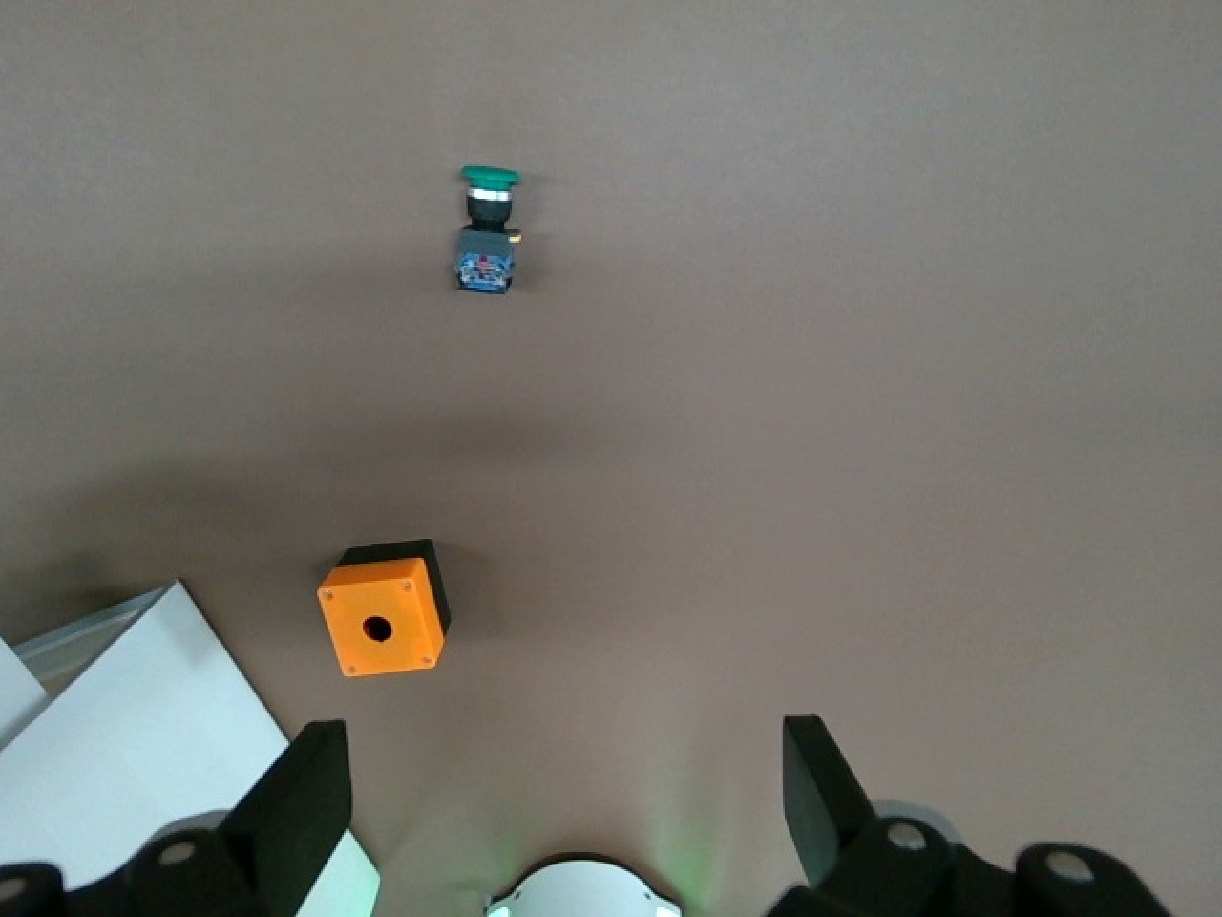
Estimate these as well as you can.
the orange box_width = 8.9 centimetres
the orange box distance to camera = 53.5 centimetres
